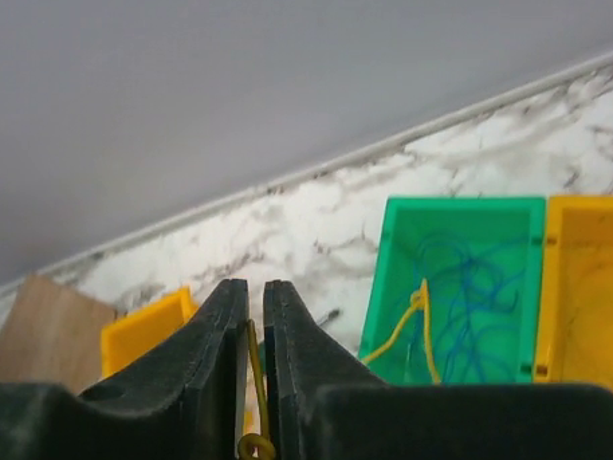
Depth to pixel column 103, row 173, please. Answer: It's roughly 23.0 inches from the lens.
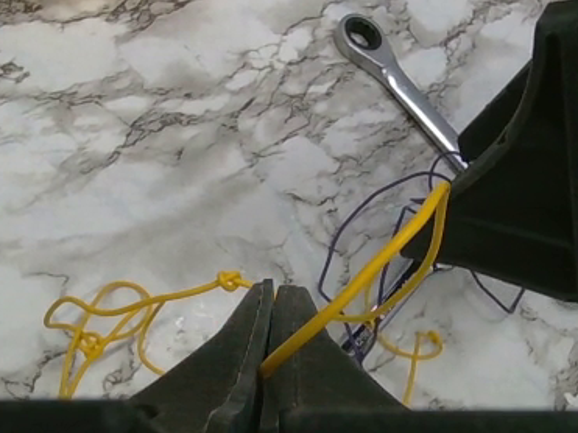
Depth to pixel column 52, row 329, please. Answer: It's roughly 9.8 inches from the lens.
